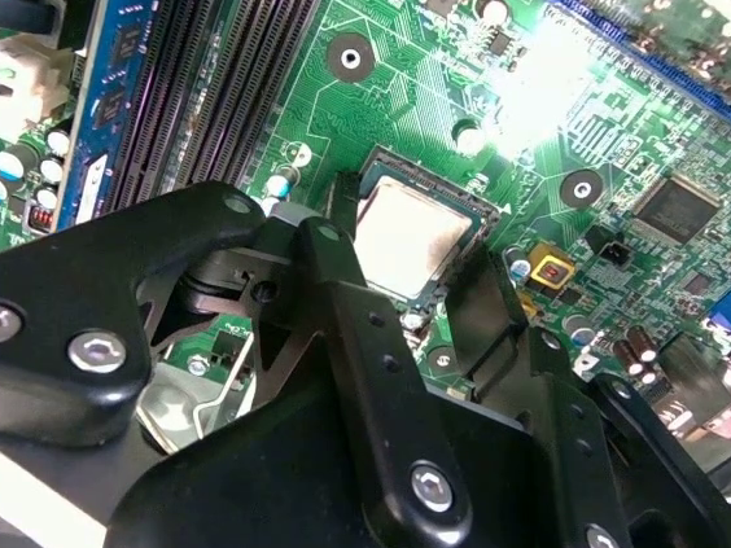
A string stretched from the spot at (681, 288) to the cpu at (407, 239) would measure 9 cm.
The spot at (130, 307) has a depth from the camera of 7 cm.
The cpu at (407, 239) is at a depth of 15 cm.
Depth comparison of the spot at (713, 395) and the spot at (348, 284): the farther is the spot at (713, 395).
By my estimate, the spot at (712, 97) is 12 cm from the camera.
The estimated depth of the spot at (385, 66) from the camera is 13 cm.
